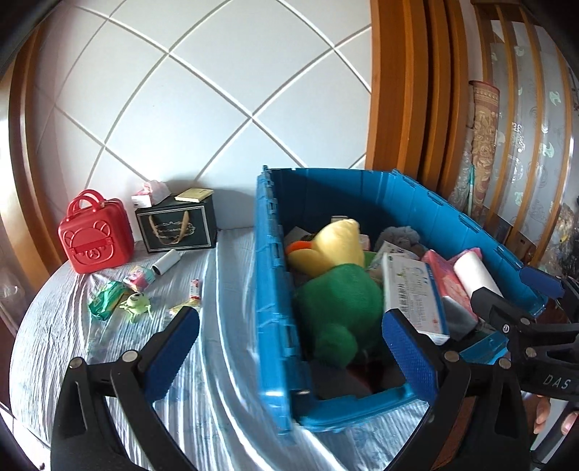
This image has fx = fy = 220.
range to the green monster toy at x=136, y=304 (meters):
0.472
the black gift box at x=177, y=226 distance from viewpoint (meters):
0.702
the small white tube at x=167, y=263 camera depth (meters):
0.650
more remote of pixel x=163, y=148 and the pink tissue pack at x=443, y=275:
pixel x=163, y=148
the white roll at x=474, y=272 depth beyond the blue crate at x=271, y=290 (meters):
0.037
